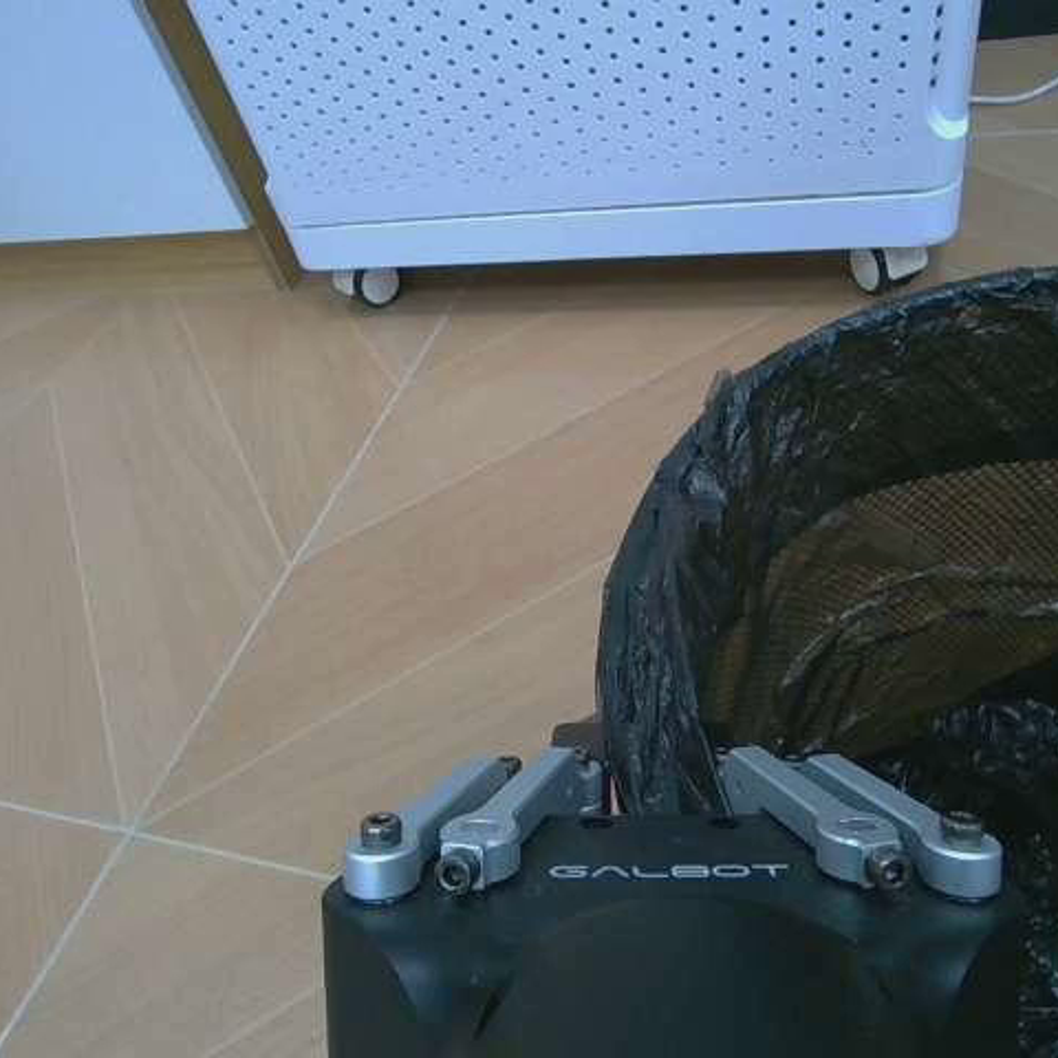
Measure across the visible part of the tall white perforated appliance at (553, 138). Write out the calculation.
Physical size ≈ 53.4 cm
Opposite edges: (254, 138), (964, 138)
Size in pixels = 964 − 254 = 710 px
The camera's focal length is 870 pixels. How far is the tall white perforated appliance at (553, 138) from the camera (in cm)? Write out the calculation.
Distance = focal length × physical size ÷ size in pixels = 870 × 53.4 ÷ 710 = 65.4 cm
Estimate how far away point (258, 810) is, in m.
0.46
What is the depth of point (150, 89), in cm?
72.6
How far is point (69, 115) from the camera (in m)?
0.77
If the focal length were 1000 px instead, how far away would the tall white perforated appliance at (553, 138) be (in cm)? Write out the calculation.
Distance = focal length × physical size ÷ size in pixels = 1000 × 53.4 ÷ 710 = 75.2 cm
